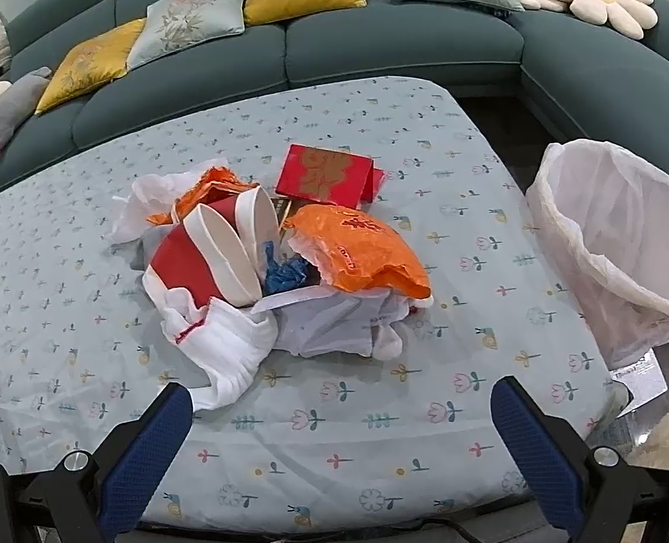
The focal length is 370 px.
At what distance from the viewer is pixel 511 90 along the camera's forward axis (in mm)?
939

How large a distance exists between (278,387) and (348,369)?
0.179 feet

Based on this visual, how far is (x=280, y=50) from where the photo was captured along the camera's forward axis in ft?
2.845

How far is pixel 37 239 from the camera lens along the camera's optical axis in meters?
0.430

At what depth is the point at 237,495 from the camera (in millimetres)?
214

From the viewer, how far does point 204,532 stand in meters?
0.211

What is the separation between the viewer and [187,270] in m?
0.276

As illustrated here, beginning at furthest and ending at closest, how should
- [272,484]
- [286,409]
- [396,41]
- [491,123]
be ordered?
[491,123] → [396,41] → [286,409] → [272,484]

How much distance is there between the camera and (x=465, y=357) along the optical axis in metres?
0.257

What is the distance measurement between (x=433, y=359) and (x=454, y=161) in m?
0.241

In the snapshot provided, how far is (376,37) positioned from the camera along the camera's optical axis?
2.743 ft

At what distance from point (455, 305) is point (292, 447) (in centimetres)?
16.7

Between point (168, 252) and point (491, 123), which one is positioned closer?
point (168, 252)

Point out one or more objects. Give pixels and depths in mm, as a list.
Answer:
- table [39,341]: 314 mm

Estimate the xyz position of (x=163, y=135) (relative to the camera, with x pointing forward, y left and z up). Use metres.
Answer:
(0.535, 0.286, 0.228)

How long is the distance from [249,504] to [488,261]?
27.5cm

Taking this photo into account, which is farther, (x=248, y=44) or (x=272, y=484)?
(x=248, y=44)

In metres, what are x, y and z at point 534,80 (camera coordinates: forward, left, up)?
(0.791, -0.545, 0.524)
